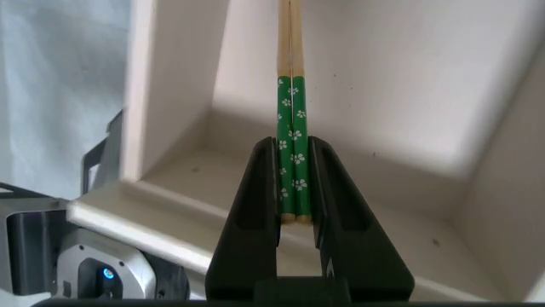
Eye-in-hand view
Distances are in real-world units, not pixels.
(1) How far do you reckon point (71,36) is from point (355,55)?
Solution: ~86.7 cm.
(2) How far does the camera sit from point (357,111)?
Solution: ~33.5 cm.
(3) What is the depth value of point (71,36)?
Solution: ~80.9 cm.
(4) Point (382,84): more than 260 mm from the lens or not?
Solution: Yes.
